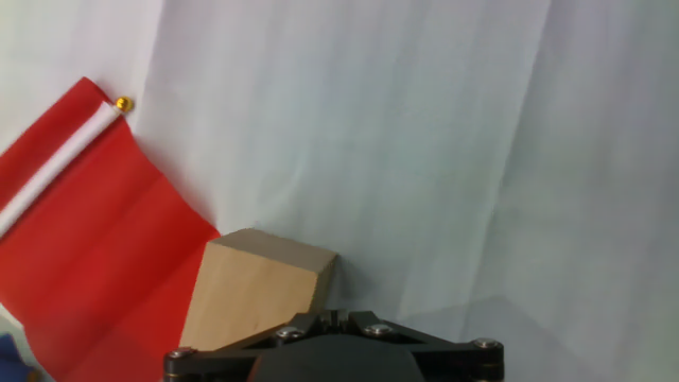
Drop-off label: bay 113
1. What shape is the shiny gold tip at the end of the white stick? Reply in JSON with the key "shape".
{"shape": "sphere"}
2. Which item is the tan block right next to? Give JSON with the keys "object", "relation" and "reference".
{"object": "tan block", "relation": "next to", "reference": "red flag"}
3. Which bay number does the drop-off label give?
Bay 113
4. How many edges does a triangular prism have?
Nine
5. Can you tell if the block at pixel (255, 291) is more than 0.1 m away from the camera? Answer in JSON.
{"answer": true}
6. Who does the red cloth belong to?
Can't tell from the photo.
